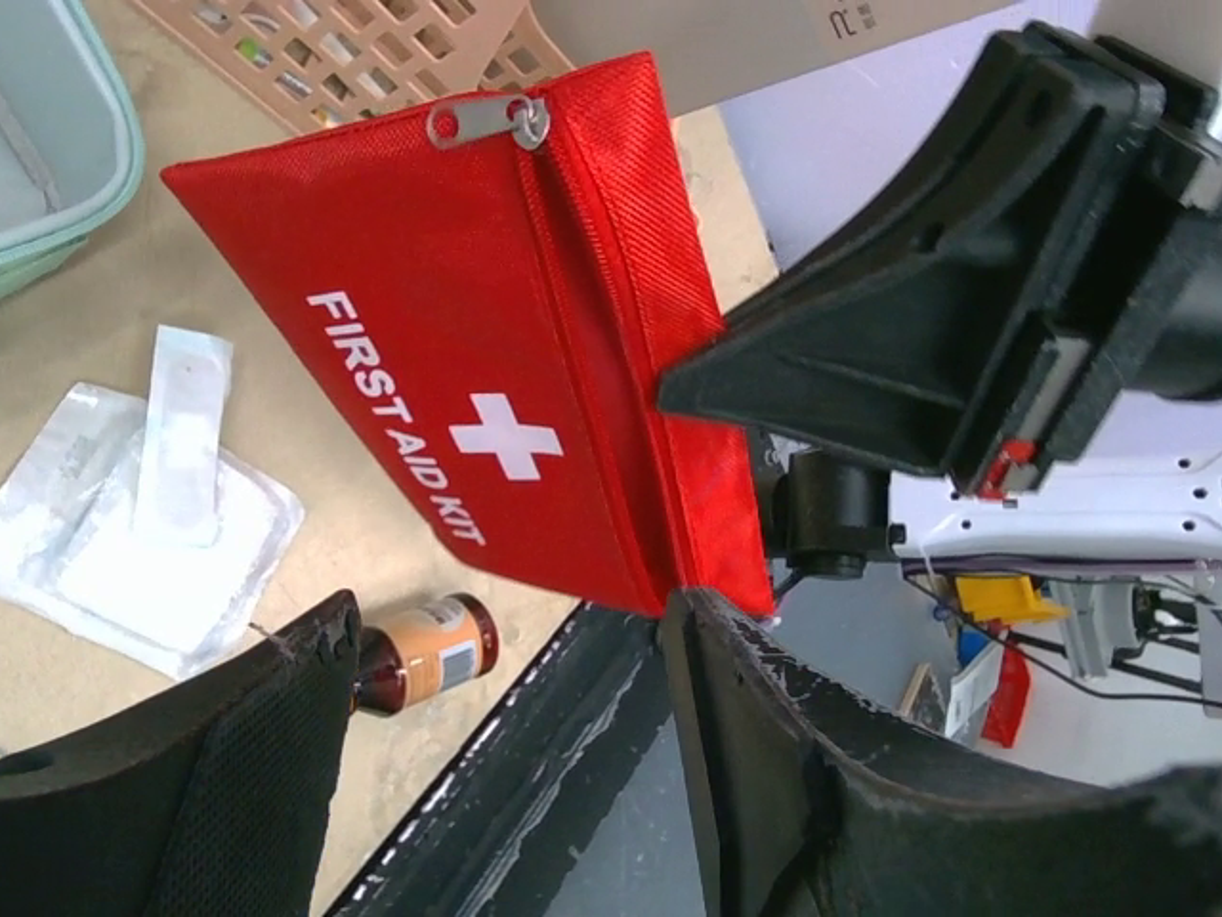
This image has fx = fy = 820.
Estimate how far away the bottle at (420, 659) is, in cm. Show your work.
Actual span: about 4.2 cm
Opposite edges: (400, 613), (435, 694)
Apparent span = sqrt((435 - 400)^2 + (694 - 613)^2) = 88 px
Distance from the camera = focal length * actual span / apparent span = 820 * 4.2 / 88 = 39.1 cm
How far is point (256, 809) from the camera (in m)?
0.09
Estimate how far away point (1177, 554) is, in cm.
44.5
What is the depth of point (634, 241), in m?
0.19
